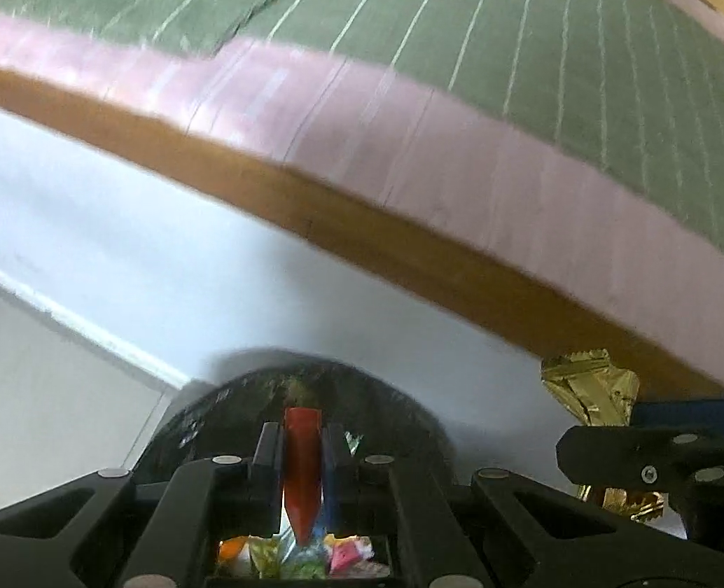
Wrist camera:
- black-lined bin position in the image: (400, 411)
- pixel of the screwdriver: not in frame
